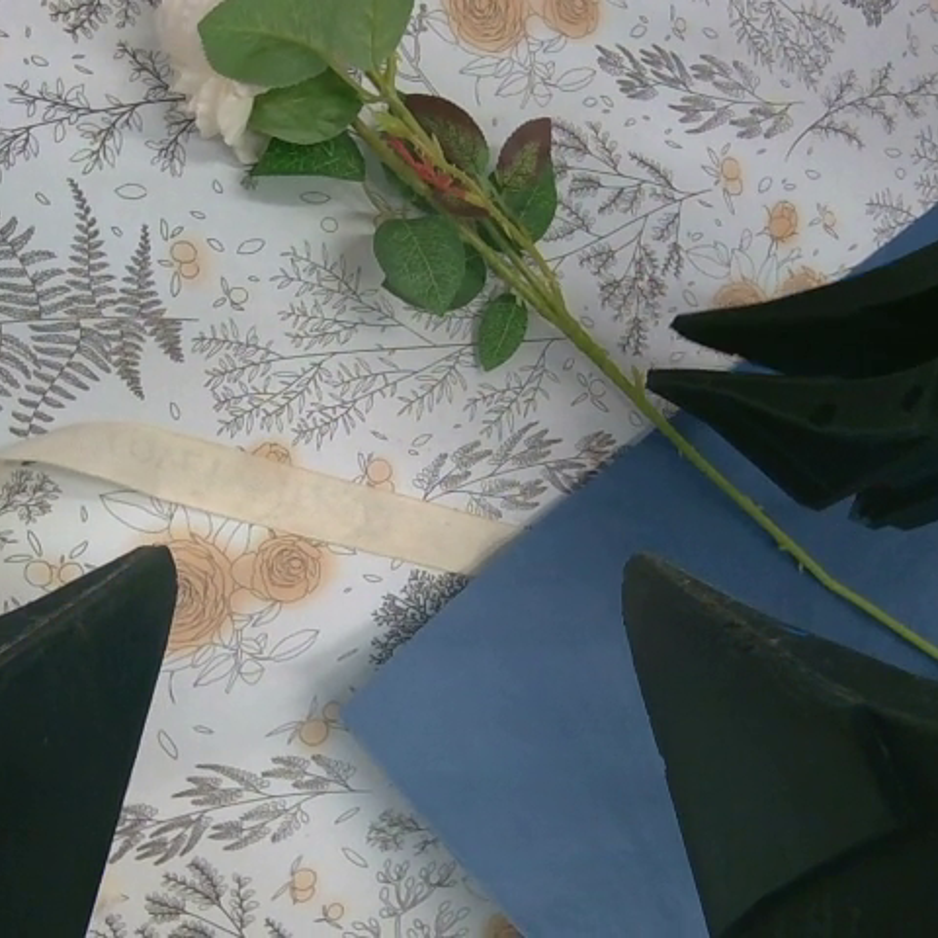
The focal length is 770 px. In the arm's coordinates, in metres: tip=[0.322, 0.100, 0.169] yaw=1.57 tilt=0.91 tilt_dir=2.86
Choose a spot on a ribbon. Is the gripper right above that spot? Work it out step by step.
Ribbon: at (225, 487)
Going straight down, the gripper lands at: (266, 516)
Offset right in the picture ~ -0.015 m
Offset up in the picture ~ 0.011 m
Picture right, in the arm's axes = (cos(yaw), sin(yaw)) = (cos(1.57), sin(1.57)) = (0.001, 1.000)
Picture up, in the arm's axes = (-sin(yaw), cos(yaw)) = (-1.000, 0.001)
Move = offset right * picture right + offset up * picture up = -0.015 * (0.001, 1.000) + 0.011 * (-1.000, 0.001) = (-0.011, -0.015) m
Target = tip + move = (0.322, 0.100) + (-0.011, -0.015) = (0.311, 0.085) m
Distance to move = sqrt((-0.011)**2 + (-0.015)**2) = 0.019 m
Lined up (within 0.02 m)? 0.019 < 0.02, so yes
